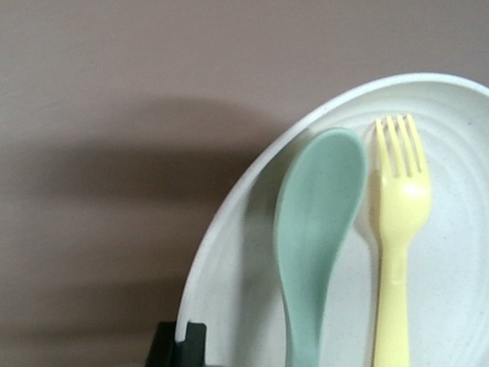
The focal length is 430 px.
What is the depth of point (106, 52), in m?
0.221
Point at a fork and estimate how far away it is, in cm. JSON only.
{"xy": [405, 181], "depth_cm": 17.9}
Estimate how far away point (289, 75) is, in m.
0.253
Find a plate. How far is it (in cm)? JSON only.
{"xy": [481, 256], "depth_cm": 20.9}
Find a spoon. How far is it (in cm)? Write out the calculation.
Pixel: (319, 197)
Endpoints: (286, 333), (337, 128)
Span in pixels = √((337 - 286)² + (333 - 128)²) = 211 px
Physical span ≈ 8.2 cm
Distance = focal length × physical span / span in pixels = 430 × 8.2 / 211 = 16.7 cm
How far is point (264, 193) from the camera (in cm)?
16.5
